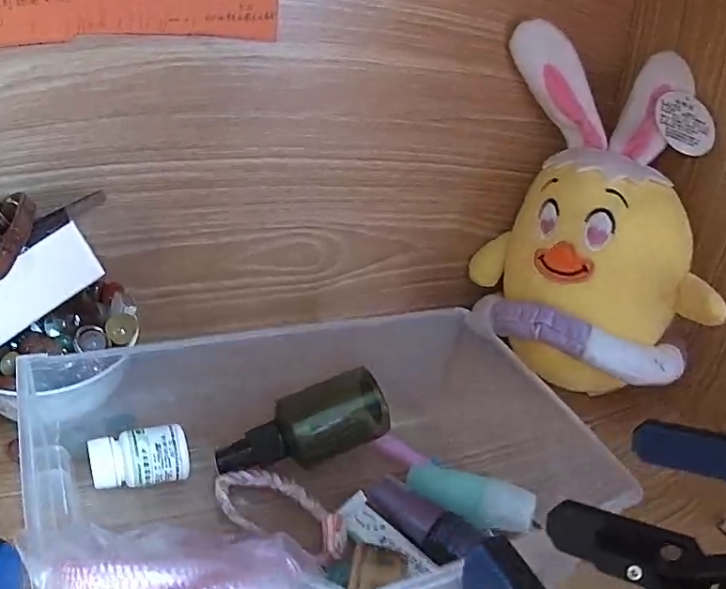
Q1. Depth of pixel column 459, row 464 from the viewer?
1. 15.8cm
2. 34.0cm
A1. 2

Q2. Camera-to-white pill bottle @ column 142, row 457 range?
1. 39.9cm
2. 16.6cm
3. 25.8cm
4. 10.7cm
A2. 3

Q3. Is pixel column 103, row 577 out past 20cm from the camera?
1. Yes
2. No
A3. 2

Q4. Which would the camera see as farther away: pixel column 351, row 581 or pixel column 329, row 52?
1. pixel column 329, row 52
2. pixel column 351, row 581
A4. 1

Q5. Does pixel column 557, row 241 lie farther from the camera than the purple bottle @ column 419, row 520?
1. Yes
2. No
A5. 1

